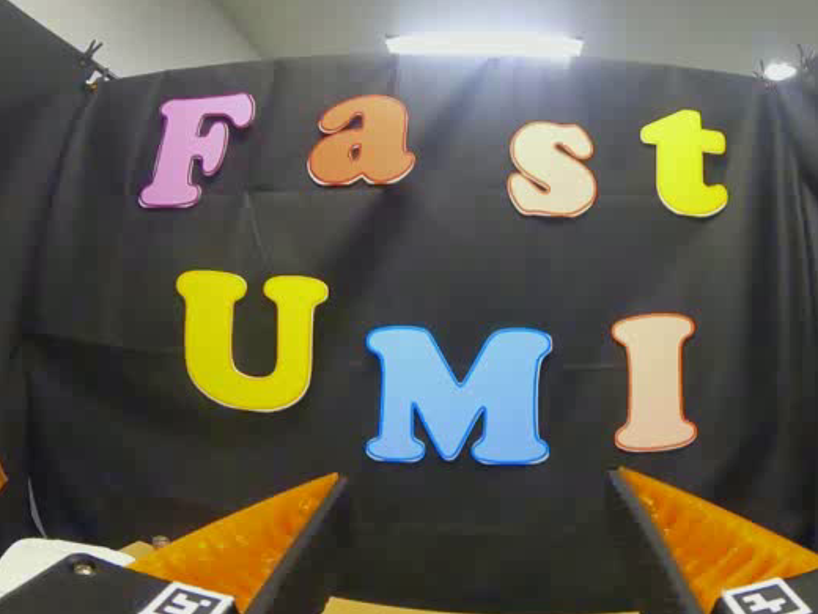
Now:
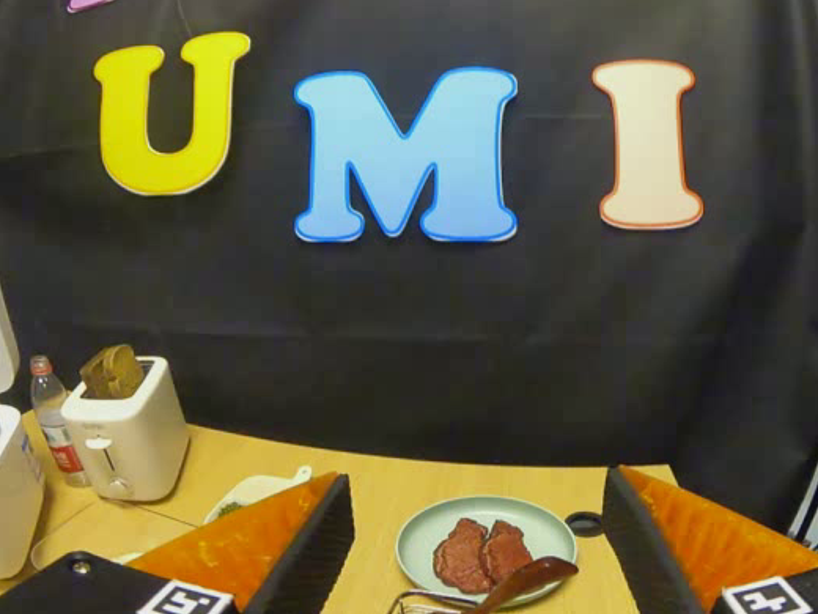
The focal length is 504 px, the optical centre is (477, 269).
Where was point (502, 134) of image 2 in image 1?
[539, 384]
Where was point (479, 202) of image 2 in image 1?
[519, 436]
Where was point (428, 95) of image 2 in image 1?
[480, 350]
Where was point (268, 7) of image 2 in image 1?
[340, 252]
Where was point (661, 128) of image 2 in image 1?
[665, 372]
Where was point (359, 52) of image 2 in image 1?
[420, 299]
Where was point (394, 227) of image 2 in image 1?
[449, 453]
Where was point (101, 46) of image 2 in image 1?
[181, 258]
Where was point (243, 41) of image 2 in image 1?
[321, 289]
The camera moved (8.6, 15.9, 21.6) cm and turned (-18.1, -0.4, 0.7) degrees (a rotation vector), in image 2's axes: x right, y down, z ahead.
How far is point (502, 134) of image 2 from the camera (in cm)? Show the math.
Match in image 1: (539, 384)
Lens distortion: too large to triangulate
Depth by eye ~ 71.2 cm
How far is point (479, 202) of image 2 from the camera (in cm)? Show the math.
Match in image 1: (519, 436)
Lens distortion: too large to triangulate
Depth by eye ~ 72.7 cm
